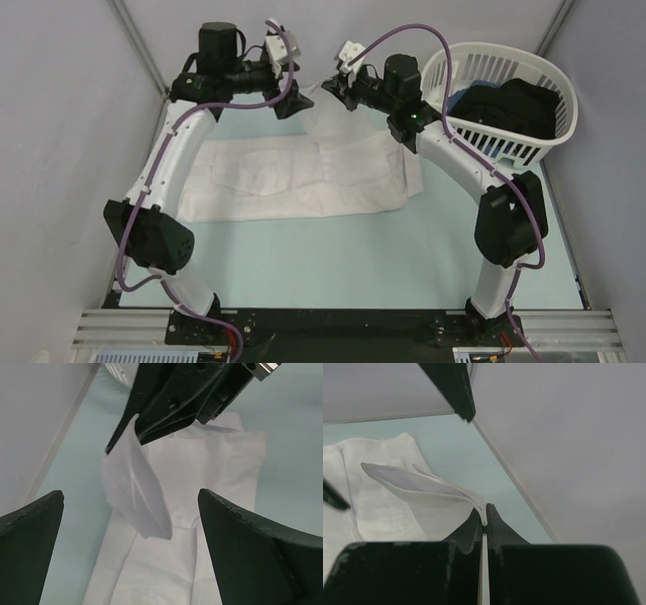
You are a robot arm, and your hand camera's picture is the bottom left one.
how far ahead of the gripper tips is the hanging sleeve near x=139, y=496 along its axis
Measure in centimeters.
Roughly 1.2 cm ahead of the tips.
how much left or right till im lined up with the hanging sleeve near x=139, y=496
Measure in centimeters.
0.7 cm right, approximately.
